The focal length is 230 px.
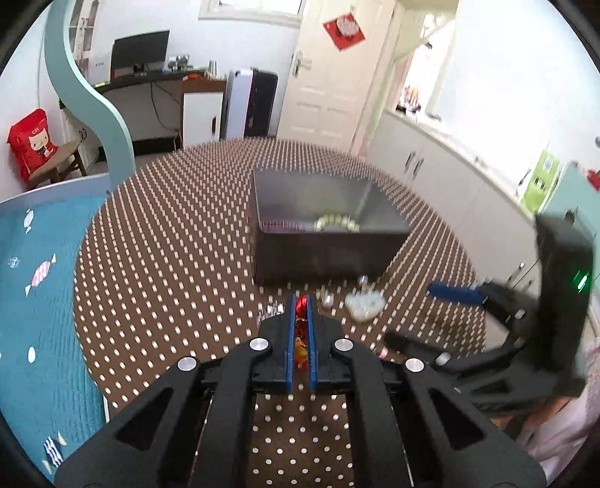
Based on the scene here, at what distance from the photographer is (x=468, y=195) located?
775 millimetres

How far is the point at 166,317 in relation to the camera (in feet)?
0.53

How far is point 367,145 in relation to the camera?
2410 millimetres

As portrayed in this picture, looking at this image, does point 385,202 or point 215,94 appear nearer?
point 385,202

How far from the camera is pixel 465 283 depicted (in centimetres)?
27.1

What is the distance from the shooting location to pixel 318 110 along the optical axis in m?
1.98

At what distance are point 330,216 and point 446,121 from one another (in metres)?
1.57

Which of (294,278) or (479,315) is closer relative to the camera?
(294,278)

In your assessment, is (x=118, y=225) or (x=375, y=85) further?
(x=375, y=85)

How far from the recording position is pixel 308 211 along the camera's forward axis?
27.8 cm

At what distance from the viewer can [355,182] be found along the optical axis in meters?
0.26

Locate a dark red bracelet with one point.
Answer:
(276, 224)

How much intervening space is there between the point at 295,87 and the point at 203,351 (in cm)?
219.1

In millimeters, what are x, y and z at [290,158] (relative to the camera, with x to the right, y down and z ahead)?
(-19, -159, 420)

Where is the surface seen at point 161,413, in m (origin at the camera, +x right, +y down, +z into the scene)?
(-0.041, 0.051, 0.044)

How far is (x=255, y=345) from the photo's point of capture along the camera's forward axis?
0.246ft

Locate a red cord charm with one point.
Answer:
(300, 305)

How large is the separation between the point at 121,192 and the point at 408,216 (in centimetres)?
45.7

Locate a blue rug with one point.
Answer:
[34,300]

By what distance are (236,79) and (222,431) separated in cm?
175.7
